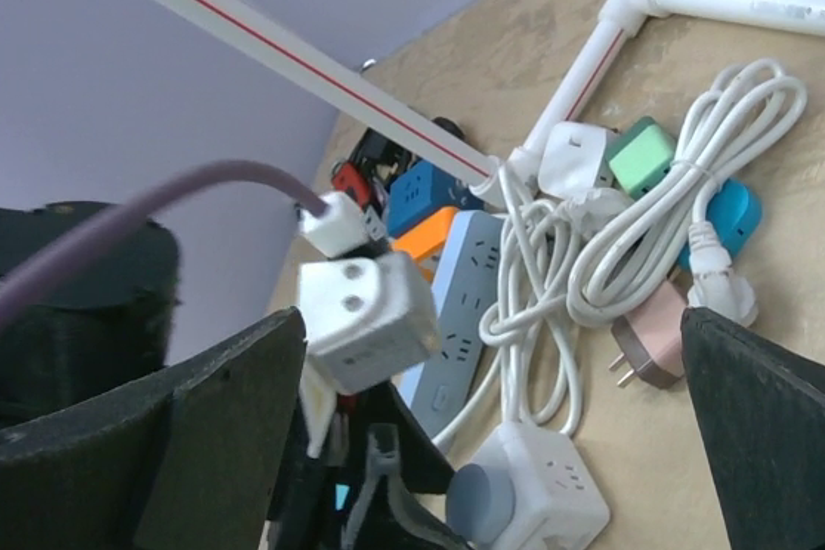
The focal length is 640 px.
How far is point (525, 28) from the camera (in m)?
0.643
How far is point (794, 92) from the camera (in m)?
0.350
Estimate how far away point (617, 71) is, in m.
0.504
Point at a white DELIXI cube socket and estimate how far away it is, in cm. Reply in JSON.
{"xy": [365, 297], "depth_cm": 22.3}
